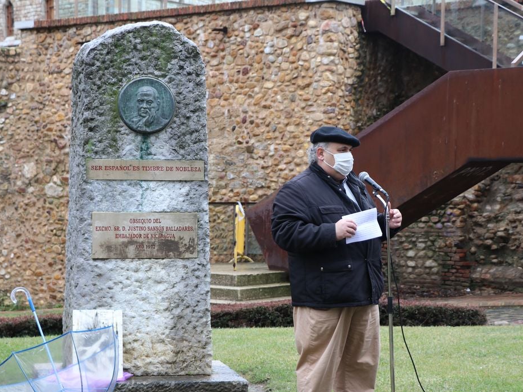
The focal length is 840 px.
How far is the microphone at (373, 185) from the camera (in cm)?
475.4
